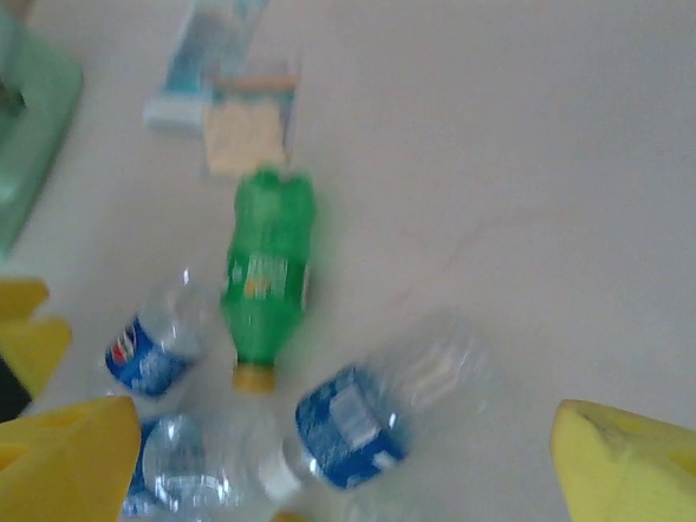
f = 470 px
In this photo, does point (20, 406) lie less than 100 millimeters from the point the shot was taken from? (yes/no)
No

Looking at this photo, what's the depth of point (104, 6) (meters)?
0.54 meters

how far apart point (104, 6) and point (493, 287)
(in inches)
22 inches

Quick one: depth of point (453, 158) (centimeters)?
35 centimeters

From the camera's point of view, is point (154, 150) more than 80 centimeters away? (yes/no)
No

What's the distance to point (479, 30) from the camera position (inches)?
14 inches

